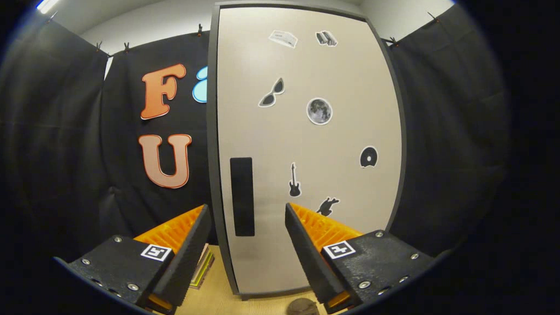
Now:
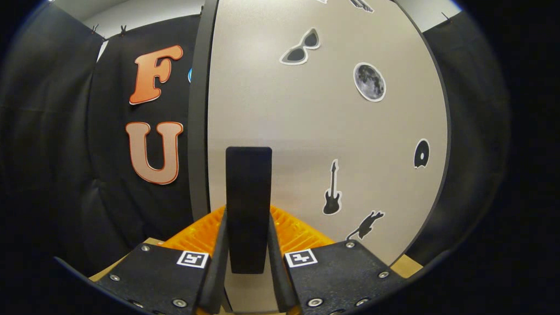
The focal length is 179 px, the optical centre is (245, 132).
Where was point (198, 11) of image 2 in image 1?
[198, 30]
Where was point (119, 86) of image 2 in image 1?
[129, 102]
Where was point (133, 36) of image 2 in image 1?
[137, 53]
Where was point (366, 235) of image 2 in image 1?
[328, 215]
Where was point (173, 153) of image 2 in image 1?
[183, 161]
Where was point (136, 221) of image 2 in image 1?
[149, 222]
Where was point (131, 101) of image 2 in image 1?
[142, 116]
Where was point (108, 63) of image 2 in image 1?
[115, 80]
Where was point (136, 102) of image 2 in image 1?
[147, 117]
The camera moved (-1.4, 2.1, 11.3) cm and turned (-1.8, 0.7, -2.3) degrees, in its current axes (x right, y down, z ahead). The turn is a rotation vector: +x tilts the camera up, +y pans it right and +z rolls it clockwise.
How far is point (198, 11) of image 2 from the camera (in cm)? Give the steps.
Match in image 1: (198, 30)
Lens distortion: too large to triangulate
Depth by eye ≈ 74.9 cm
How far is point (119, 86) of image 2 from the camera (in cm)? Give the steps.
Match in image 1: (129, 102)
Lens distortion: too large to triangulate
Depth by eye ≈ 72.2 cm
